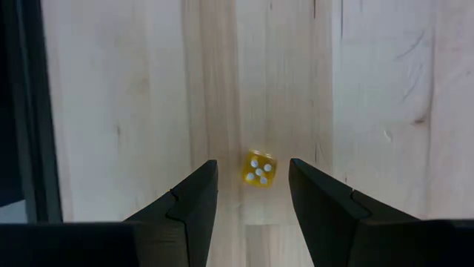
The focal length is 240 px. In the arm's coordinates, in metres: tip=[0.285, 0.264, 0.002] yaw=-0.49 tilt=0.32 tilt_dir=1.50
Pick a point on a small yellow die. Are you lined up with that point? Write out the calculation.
Small yellow die: pixel (261, 163)
Going straight down, the gripper lands at: (260, 170)
Offset right in the image: about 0.000 m
Offset up in the image: about 0.004 m
Image right, in the arm's axes = (cos(yaw), sin(yaw)) = (cos(-0.49), sin(-0.49)) = (0.882, -0.471)
Image up, in the arm's axes = (-sin(yaw), cos(yaw)) = (0.471, 0.882)
Move = offset right * image right + offset up * image up = 0.000 * (0.882, -0.471) + 0.004 * (0.471, 0.882) = (0.002, 0.004) m
Goal = tip + move = (0.285, 0.264) + (0.002, 0.004) = (0.287, 0.268) m
Length of the move = sqrt(0.002^2 + 0.004^2) = 0.004 m
Lined up (within 0.02 m)? 0.004 < 0.02, so yes
